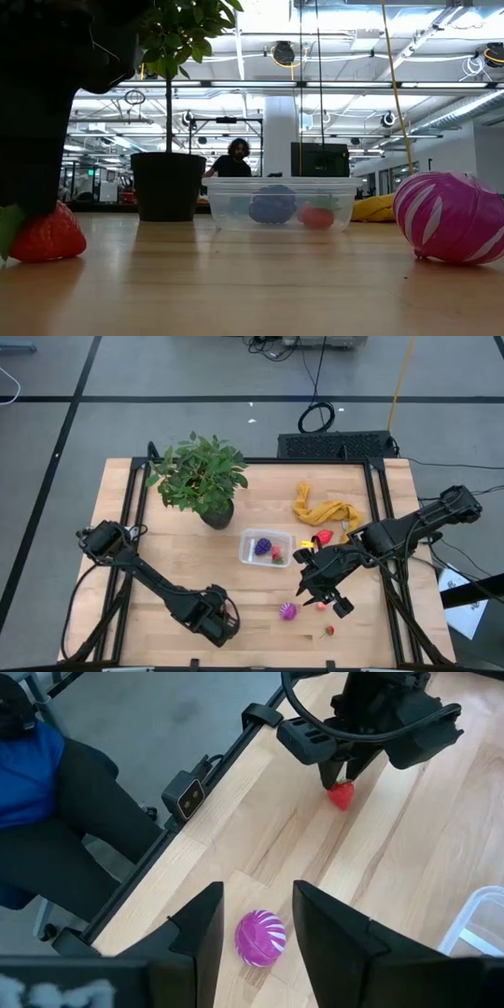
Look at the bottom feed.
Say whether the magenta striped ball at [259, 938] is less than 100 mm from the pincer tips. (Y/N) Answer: N
